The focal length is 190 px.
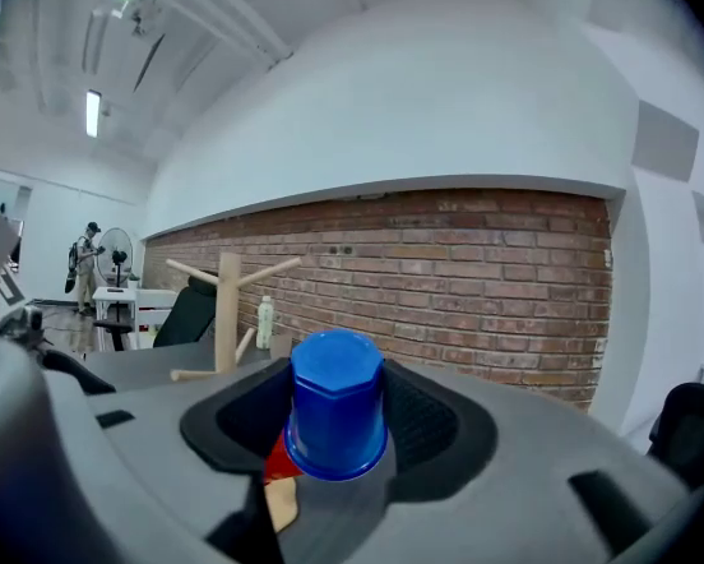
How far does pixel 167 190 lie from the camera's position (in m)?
1.74

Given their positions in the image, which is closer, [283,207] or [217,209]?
[283,207]

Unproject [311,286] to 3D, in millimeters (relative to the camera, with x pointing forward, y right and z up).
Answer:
(881, -187, -22)

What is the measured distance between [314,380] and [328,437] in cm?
3.9

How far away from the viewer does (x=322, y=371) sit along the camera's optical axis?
0.09 m

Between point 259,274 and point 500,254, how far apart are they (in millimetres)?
735

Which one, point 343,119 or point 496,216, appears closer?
point 496,216

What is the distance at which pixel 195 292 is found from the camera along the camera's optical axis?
1033 millimetres

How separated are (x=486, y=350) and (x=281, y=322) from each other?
0.91 meters

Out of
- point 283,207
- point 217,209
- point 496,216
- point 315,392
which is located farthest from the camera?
point 217,209

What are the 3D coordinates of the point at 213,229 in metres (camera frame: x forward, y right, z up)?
(1.303, -1.135, 0.422)

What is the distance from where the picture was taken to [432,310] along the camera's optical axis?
2.200 feet

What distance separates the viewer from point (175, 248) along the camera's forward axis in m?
1.71

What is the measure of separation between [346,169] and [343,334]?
73.0 cm

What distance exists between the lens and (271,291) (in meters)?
0.99

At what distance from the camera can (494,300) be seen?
586 mm

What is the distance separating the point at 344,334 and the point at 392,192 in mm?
764

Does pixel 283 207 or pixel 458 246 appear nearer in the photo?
pixel 458 246

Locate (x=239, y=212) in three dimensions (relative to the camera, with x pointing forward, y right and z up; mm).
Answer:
(1023, -700, 428)

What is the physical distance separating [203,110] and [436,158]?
316.5cm

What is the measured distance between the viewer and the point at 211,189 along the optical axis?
3.703ft

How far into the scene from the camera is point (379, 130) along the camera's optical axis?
24.10 inches

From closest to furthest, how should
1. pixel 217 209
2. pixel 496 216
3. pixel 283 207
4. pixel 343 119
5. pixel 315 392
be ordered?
pixel 315 392 → pixel 496 216 → pixel 343 119 → pixel 283 207 → pixel 217 209
